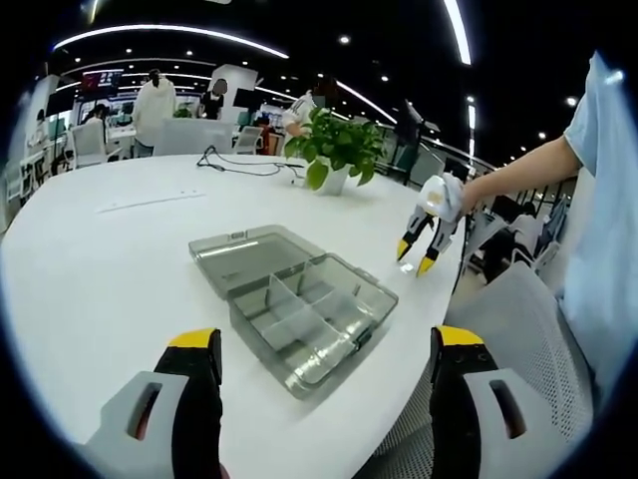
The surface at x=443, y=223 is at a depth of 33.8 cm.
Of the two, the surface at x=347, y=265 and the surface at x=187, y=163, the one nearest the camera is the surface at x=347, y=265.
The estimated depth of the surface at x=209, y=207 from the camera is 41.3 cm.
